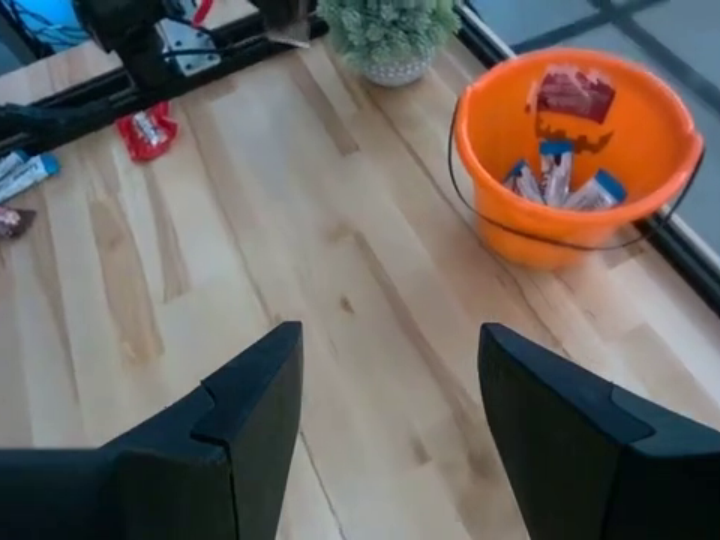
Question: If this photo were printed on thin paper and viewed from the back against a light, which side would the packet at [600, 194] be on, left or right? Format: JSON
Answer: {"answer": "left"}

Question: Is the strip of image to the left of the orange basket at [644, 144] wider than the strip to its right? Format: JSON
Answer: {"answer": "yes"}

Question: If the image centre were the origin and the x-axis pointed left, would the packet at [600, 194]'s x value be positive or negative? Format: JSON
Answer: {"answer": "negative"}

